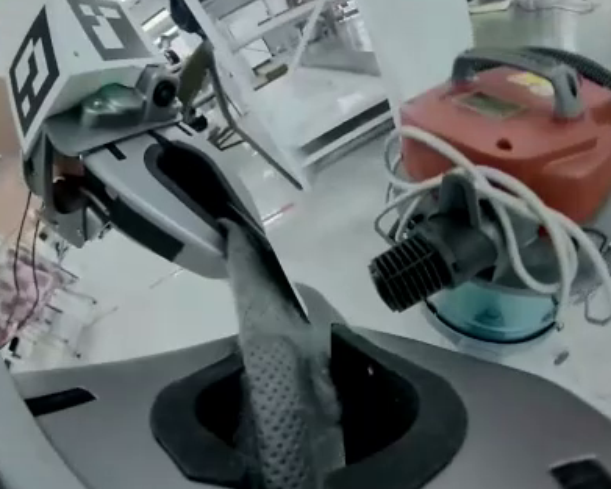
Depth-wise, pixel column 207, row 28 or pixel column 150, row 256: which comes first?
pixel column 207, row 28
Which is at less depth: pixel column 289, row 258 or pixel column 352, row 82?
pixel column 289, row 258
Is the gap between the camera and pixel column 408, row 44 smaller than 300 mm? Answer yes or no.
No
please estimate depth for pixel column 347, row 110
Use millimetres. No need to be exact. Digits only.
859
